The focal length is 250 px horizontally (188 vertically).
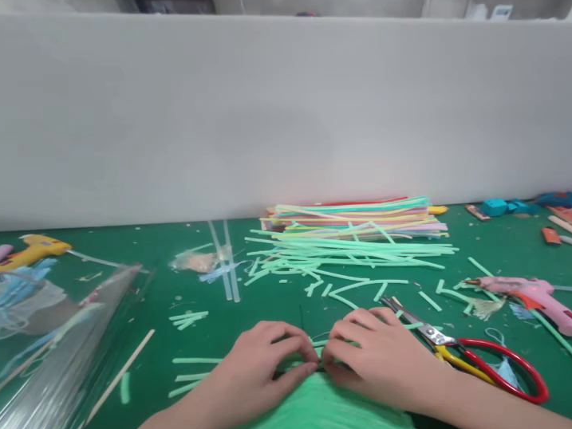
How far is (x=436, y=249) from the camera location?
0.41 m

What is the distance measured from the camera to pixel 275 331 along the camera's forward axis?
0.26m

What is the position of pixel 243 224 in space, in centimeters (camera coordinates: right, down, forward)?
(-8.9, 3.3, 59.7)

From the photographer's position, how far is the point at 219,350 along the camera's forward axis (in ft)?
0.97

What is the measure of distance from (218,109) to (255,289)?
481 millimetres

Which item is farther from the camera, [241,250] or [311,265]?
[241,250]

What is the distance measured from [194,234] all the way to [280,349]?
39.5cm

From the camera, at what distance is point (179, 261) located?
45.6cm

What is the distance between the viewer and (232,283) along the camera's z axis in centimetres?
40.5

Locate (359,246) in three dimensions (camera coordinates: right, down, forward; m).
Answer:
(0.127, 0.075, 0.423)

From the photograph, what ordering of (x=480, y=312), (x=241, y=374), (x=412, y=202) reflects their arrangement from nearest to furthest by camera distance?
(x=241, y=374)
(x=480, y=312)
(x=412, y=202)

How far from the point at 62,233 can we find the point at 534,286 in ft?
2.88

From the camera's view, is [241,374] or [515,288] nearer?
[241,374]

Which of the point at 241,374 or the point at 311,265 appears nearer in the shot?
the point at 241,374

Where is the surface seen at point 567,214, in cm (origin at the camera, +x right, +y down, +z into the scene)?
(64.2, -0.6, 48.1)

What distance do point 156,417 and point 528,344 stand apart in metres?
0.39

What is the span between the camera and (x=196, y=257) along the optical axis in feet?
1.53

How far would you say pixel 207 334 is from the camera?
321mm

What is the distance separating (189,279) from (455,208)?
58.9 cm

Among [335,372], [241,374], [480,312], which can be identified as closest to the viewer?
[241,374]

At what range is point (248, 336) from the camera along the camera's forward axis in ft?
0.88

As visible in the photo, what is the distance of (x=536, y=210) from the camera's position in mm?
514

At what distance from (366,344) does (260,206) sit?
0.46 metres
